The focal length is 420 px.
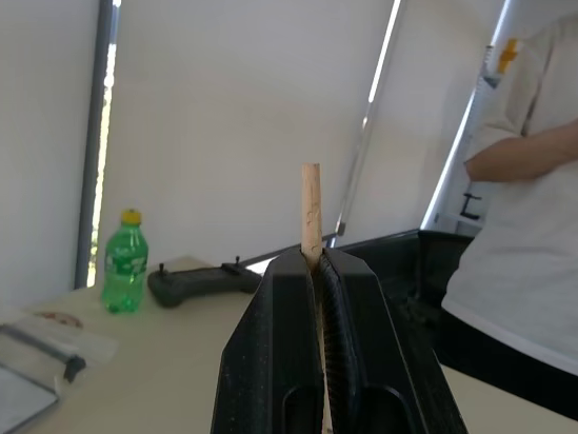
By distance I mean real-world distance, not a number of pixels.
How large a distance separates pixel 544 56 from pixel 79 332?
99.5cm

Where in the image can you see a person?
(545, 241)

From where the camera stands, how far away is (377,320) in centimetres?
6.9

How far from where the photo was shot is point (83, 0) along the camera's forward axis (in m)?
0.775

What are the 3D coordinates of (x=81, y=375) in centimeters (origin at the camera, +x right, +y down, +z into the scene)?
(-24.5, 18.8, 47.3)

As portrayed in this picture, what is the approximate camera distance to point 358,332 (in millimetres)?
66

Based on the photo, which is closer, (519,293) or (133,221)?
(133,221)

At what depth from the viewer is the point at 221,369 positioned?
0.065m

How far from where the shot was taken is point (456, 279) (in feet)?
3.269

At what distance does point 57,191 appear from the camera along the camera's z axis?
85.2cm

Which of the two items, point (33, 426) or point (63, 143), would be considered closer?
point (33, 426)

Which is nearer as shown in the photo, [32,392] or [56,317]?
[32,392]

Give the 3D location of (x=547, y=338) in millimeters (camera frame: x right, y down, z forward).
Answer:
(527, 249, 855)

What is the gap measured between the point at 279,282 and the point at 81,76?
901 mm

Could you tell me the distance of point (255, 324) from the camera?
6.9 centimetres

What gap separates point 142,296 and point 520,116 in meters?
0.835

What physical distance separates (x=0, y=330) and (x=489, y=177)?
3.027ft

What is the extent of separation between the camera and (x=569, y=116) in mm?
857
